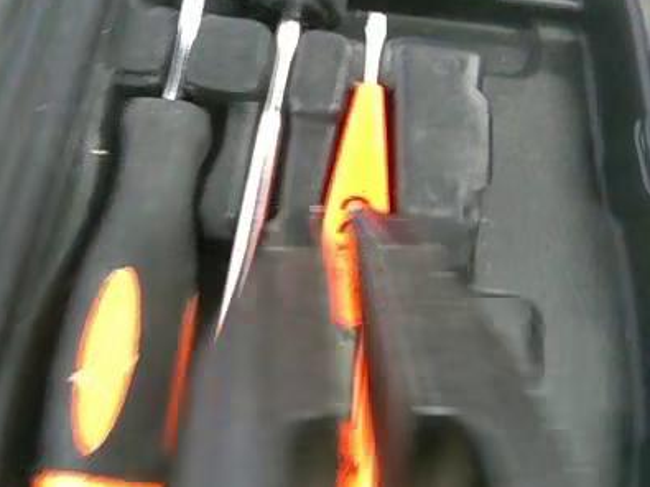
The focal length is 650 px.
What's the distance from my viewpoint to the surface at (x=489, y=58)? Round it.
6 inches
At what distance from the camera does the surface at (x=558, y=122) appear? Round it.
6 inches
What is the depth value of the surface at (x=642, y=171)? Round it.
5 inches
From the camera, how far is the surface at (x=540, y=320)? Round it.
6 inches
Could you work out the distance between the surface at (x=642, y=171) and the surface at (x=489, y=58)? Round it.
2 inches
Tell me the distance from the camera to the surface at (x=328, y=468). Round it.
3 inches
